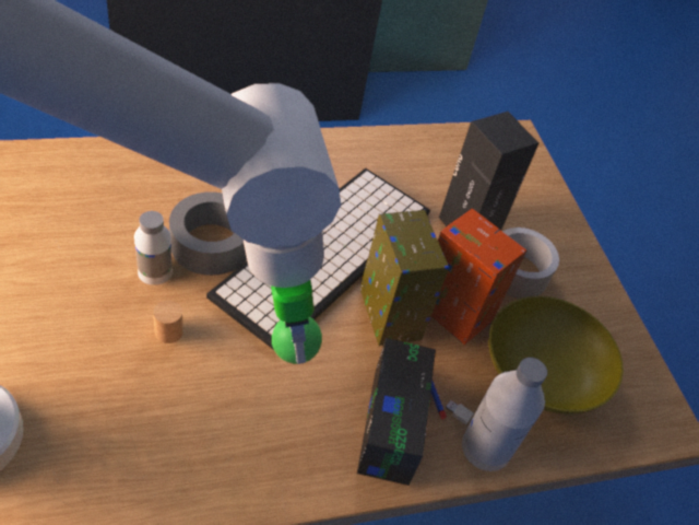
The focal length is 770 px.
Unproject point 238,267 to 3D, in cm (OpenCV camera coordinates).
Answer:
(-15.7, 0.7, 109.4)

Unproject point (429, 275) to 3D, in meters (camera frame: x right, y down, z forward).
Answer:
(0.098, 0.015, 0.941)

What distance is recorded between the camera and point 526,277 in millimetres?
1096

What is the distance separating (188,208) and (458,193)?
39.3 cm

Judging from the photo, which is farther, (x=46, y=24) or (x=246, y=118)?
(x=246, y=118)

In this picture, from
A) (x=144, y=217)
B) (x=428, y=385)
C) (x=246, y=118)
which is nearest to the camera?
(x=246, y=118)

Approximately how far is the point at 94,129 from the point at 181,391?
48.1 cm

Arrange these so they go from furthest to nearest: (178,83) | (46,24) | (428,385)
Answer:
(428,385) > (178,83) > (46,24)

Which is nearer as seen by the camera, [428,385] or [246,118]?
[246,118]

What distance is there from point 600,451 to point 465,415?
0.18 m

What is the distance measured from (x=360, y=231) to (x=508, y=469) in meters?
0.40

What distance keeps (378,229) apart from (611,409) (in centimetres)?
39.4

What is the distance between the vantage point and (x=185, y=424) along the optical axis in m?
0.93

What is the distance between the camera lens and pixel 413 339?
3.447ft

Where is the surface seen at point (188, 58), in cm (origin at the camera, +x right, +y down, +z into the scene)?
(-42.8, -54.1, 205.3)

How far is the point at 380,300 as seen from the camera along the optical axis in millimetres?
1011

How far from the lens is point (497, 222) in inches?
45.97

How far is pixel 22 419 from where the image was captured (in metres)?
0.90

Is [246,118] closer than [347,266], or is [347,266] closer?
[246,118]

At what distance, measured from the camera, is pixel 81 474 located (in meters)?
0.87

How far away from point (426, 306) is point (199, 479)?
1.146ft

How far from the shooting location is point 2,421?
2.826ft

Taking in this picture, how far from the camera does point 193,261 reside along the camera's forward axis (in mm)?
1060
